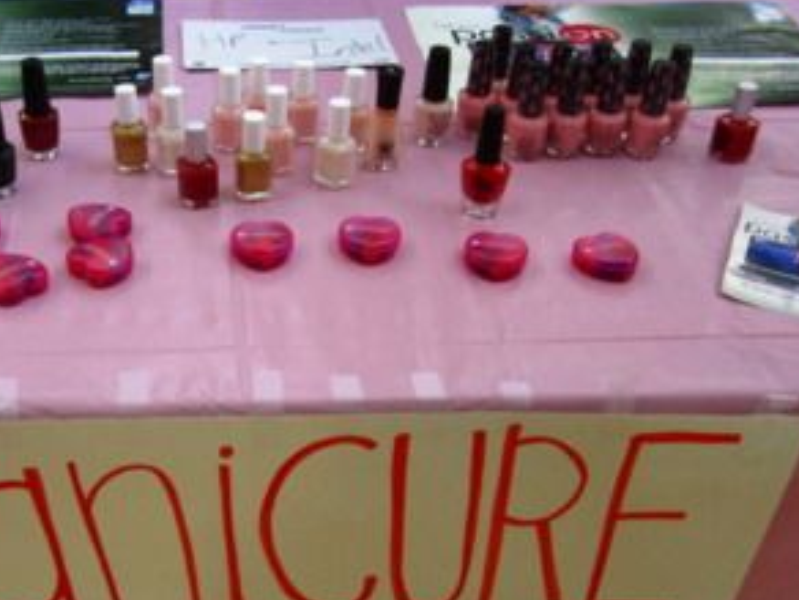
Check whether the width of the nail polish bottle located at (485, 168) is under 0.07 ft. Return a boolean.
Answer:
False
